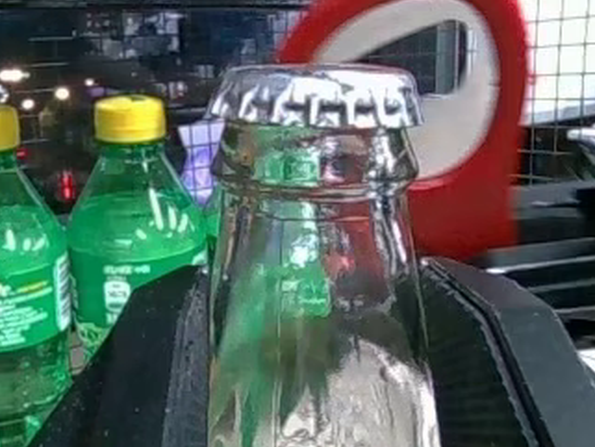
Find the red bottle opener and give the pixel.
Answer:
(423,86)

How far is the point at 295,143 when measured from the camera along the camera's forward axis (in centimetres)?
9.6

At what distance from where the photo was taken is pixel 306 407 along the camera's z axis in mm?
97

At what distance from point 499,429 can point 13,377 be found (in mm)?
261

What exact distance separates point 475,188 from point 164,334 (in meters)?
0.066

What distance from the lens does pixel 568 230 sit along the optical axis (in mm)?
161

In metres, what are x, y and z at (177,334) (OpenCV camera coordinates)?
(-0.015, 0.014, 0.091)

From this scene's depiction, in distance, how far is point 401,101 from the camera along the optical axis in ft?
0.328

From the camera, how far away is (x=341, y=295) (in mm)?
97

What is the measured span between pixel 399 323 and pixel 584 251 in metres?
0.067

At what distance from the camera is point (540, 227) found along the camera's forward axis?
6.23 inches

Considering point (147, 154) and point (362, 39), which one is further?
point (147, 154)

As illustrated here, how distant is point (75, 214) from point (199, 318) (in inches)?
9.08

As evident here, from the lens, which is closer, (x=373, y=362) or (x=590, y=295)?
(x=373, y=362)

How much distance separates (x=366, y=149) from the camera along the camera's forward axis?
9.7 cm

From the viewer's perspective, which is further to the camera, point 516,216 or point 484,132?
point 516,216

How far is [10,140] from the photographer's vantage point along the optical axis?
29.1cm

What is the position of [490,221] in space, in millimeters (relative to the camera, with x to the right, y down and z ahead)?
(36, 0, 139)

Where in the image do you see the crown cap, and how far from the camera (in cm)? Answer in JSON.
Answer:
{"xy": [316, 101], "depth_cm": 9.6}
